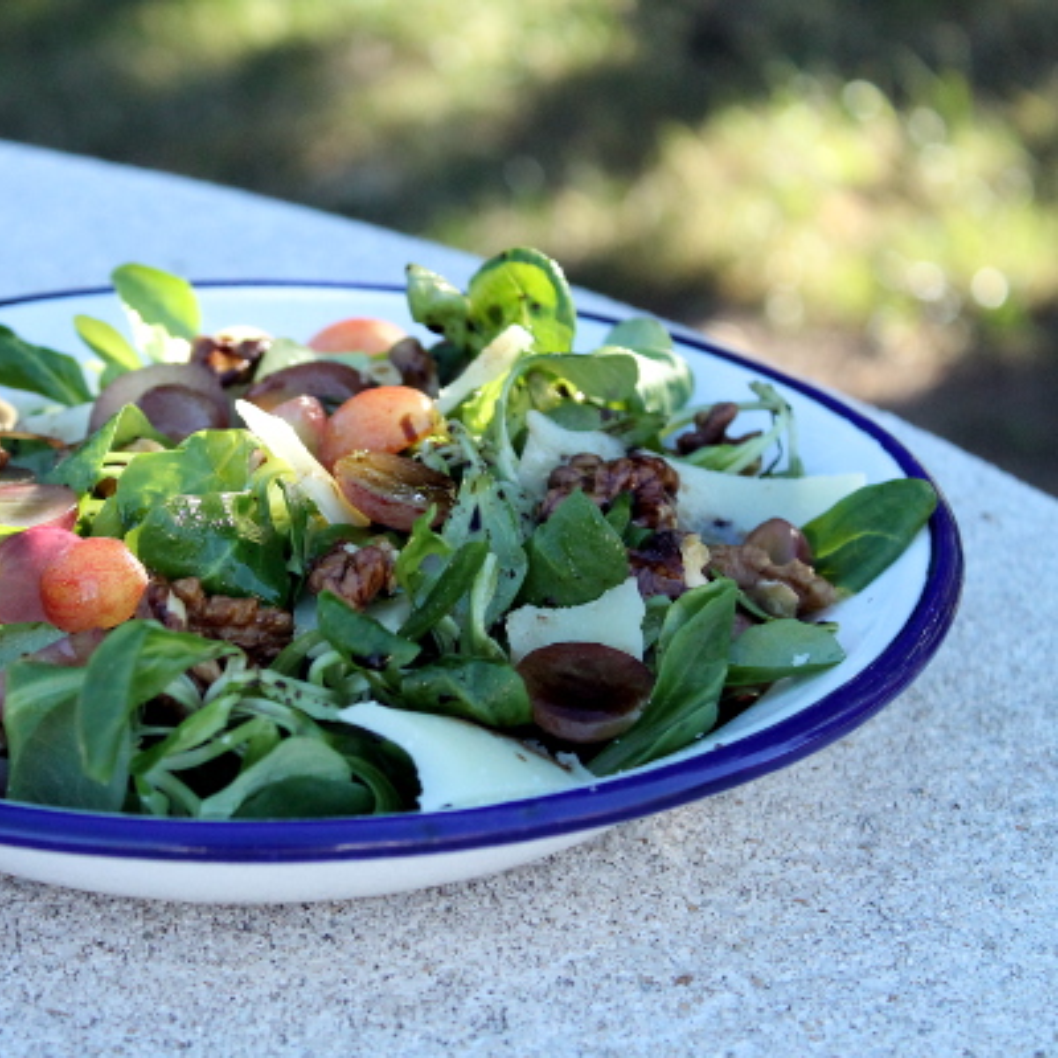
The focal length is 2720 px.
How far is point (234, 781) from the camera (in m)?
0.449
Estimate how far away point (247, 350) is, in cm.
59.3
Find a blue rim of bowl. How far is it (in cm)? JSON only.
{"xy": [284, 831], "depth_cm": 41.4}
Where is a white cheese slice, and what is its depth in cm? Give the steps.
Location: (461, 760)
Opposite edges: (342, 718), (580, 784)
Size in pixels = sqrt((580 - 342)^2 + (784 - 718)^2) = 247 px
Real size: about 4.0 cm
Depth = focal length * real size / size in pixels = 2720 * 4.0 / 247 = 44.0 cm
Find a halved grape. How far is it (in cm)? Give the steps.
Location: (585, 691)
Opposite edges: (525, 681), (649, 699)
Size in pixels = sqrt((649 - 525)^2 + (699 - 681)^2) = 125 px
Real size: about 2.1 cm
Depth = focal length * real size / size in pixels = 2720 * 2.1 / 125 = 45.7 cm
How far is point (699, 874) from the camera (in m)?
0.492
